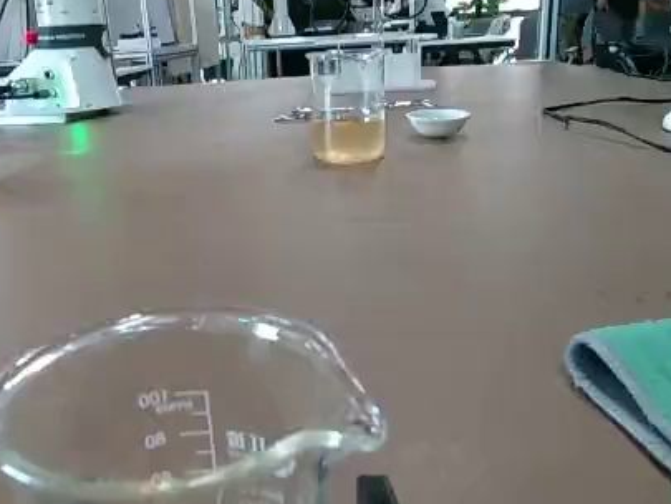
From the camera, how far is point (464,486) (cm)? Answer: 18.6
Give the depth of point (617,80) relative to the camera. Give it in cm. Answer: 119.6
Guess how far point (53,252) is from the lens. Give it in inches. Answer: 15.5
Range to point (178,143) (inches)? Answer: 31.0
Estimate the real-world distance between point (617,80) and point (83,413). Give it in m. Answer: 1.249
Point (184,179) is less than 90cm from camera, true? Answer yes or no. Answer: yes
